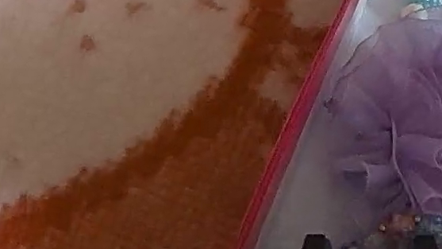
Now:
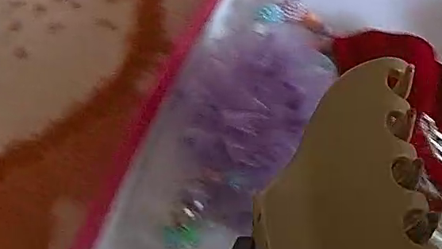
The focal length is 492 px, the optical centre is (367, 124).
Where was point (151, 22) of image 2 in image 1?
[271, 1]
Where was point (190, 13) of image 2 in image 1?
out of view
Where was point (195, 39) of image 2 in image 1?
[345, 27]
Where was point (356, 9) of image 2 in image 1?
out of view
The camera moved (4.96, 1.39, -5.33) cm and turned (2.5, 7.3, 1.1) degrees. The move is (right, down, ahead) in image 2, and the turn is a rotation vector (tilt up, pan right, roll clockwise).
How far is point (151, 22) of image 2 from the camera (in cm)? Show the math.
In image 1: (271, 1)
Lens distortion: too large to triangulate
Depth ≈ 22.7 cm
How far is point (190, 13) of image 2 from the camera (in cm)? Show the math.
In image 1: out of view, so can't triangulate
Depth ≈ 23.9 cm
